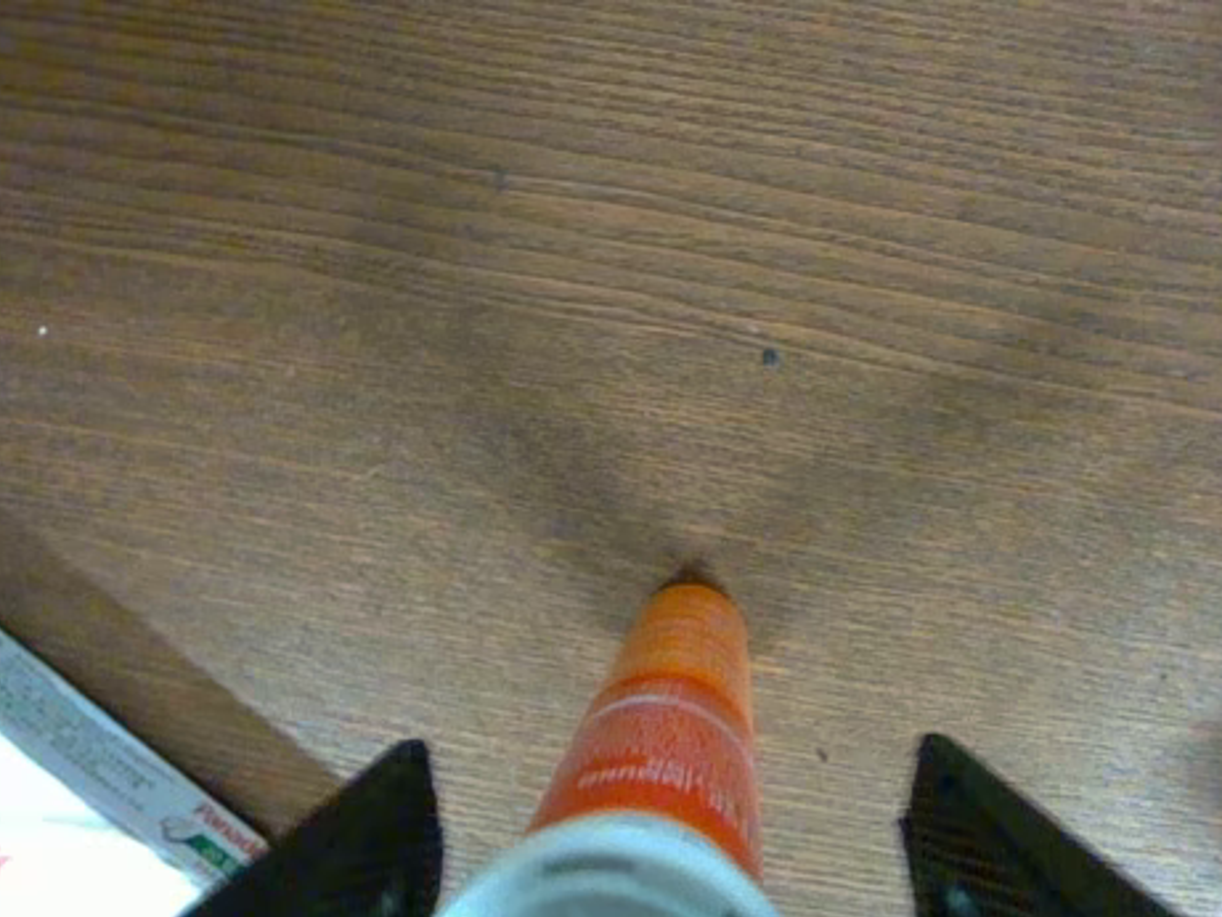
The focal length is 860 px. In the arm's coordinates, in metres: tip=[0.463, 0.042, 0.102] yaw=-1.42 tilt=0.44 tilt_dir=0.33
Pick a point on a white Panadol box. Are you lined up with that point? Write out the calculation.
White Panadol box: pixel (46, 844)
Spot straight below the gripper: (673, 783)
Error right in the image ≈ -0.148 m
Error up in the image ≈ -0.052 m
Image right, in the arm's axes = (cos(yaw), sin(yaw)) = (cos(-1.42), sin(-1.42)) = (0.150, -0.989)
Image up, in the arm's axes = (-sin(yaw), cos(yaw)) = (0.989, 0.150)
Move = error right · image right + error up · image up = -0.148 · (0.150, -0.989) + (-0.052) · (0.989, 0.150) = (-0.074, 0.139) m
Target = tip + move = (0.463, 0.042) + (-0.074, 0.139) = (0.389, 0.181) m
Distance to move = √((-0.074)² + 0.139²) = 0.157 m
Lined up (within 0.02 m)? 0.157 ≥ 0.02, so no
